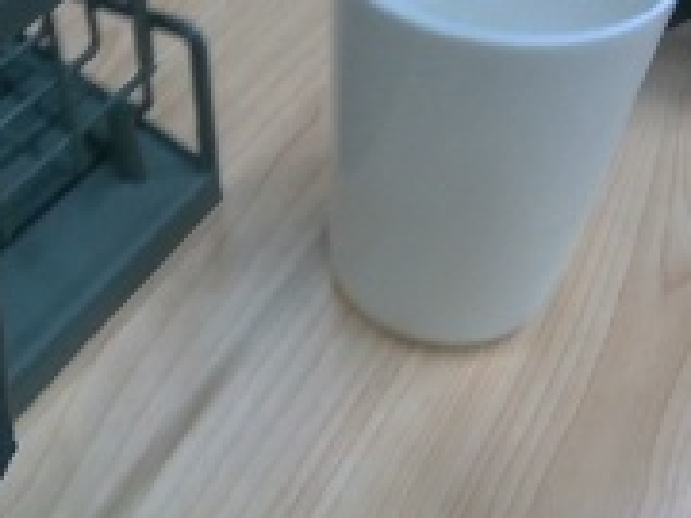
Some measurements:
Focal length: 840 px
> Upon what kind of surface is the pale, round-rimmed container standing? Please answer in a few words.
On a light wood-grain surface.
> camera distance: the spot at pixel <266, 400> less than the spot at pixel <462, 117>?
No.
> Give the depth of the cup seen at <500, 86> relative to the camera. Tell me briefly.
About 16.1 cm from the camera.
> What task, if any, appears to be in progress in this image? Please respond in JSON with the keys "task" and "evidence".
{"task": "unclear", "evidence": "A white cup stands near a dark rack-like object, but no action is visible."}
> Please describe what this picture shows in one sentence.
The slightly blurred picture shows a plain white cup standing on a light wood-grain surface, with a dark rack-like object with bars and a flat base at the left.
